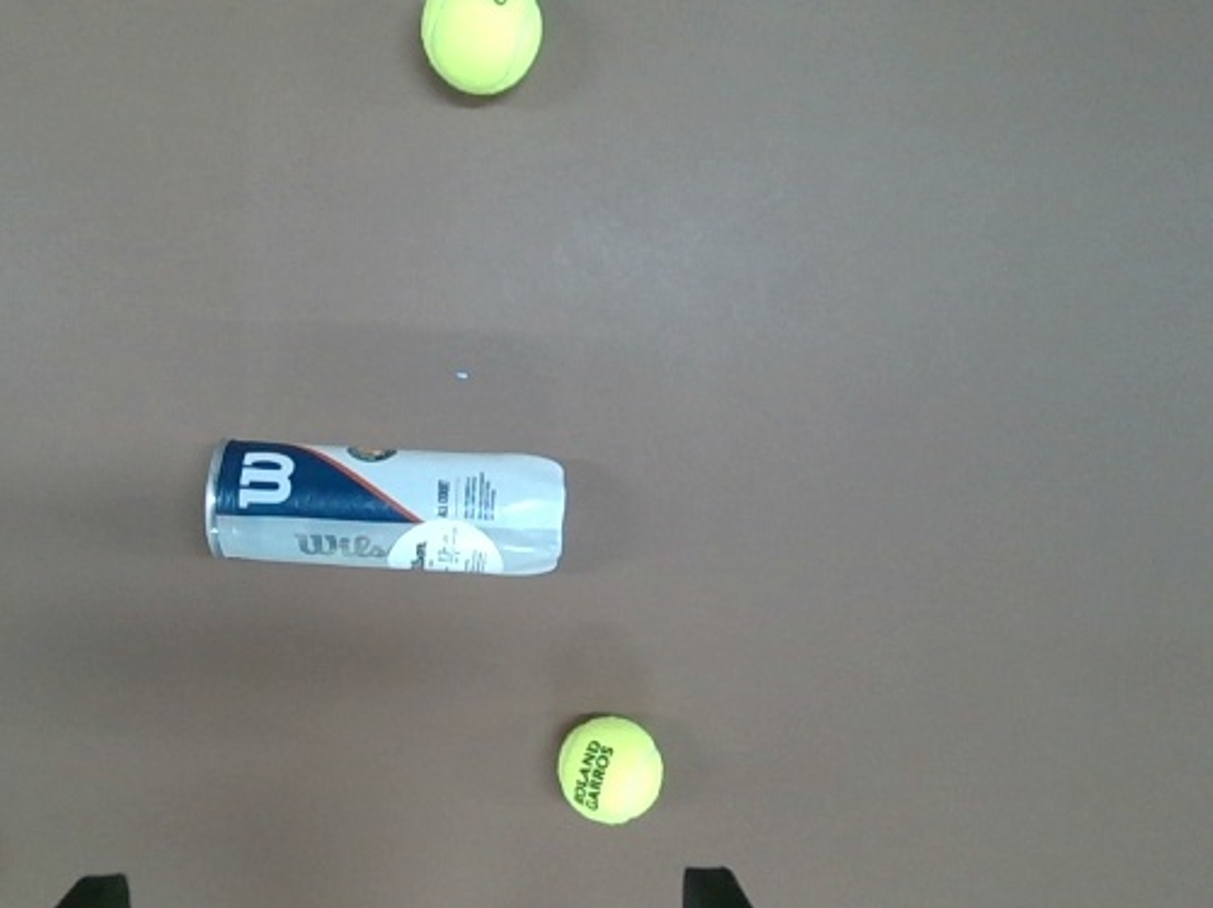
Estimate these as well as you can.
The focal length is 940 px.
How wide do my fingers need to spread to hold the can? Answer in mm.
Somewhere near 69 millimetres.
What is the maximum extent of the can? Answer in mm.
It's 210 millimetres long.
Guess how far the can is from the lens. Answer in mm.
Roughly 546 millimetres.
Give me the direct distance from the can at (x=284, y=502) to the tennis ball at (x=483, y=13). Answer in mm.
~291 millimetres
